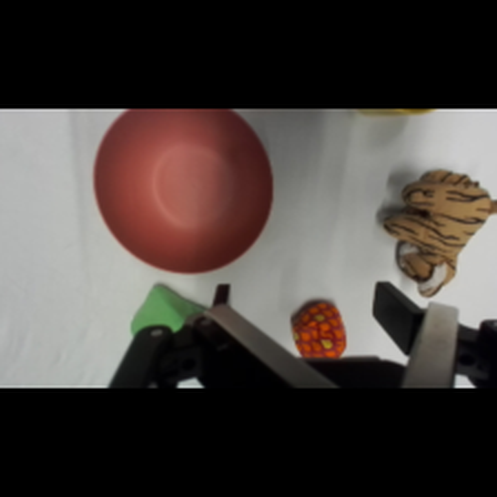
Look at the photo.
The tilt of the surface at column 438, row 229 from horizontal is 34°.
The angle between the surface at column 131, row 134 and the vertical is 22°.
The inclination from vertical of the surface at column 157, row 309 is 52°.
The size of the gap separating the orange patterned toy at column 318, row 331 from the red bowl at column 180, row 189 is 4.6 in.
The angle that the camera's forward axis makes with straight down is 16°.
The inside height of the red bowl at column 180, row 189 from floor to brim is 2.1 in.
